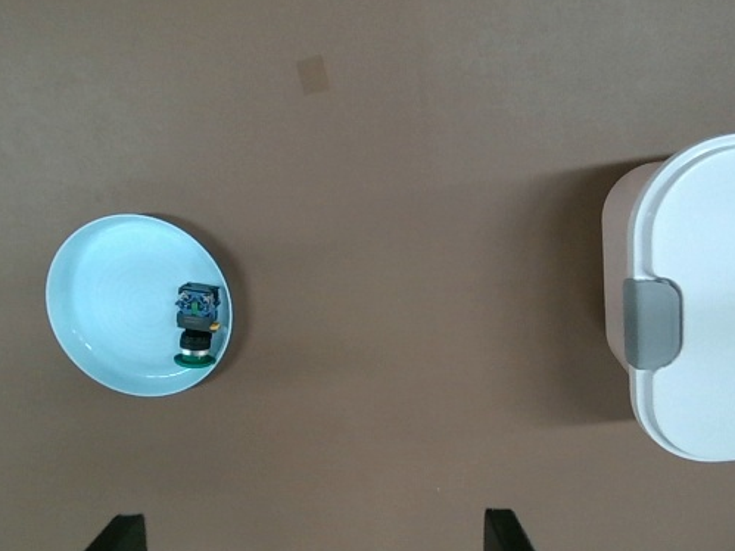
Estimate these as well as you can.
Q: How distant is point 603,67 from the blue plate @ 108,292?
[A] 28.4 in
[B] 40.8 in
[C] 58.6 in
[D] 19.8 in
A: [D]
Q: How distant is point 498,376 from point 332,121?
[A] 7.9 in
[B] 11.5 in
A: [B]
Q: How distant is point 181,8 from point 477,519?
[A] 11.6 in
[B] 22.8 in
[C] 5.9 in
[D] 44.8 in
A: [B]
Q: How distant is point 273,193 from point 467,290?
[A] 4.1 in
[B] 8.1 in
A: [B]
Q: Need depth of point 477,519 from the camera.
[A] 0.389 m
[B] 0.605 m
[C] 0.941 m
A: [B]
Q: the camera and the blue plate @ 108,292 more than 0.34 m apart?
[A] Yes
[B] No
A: [A]
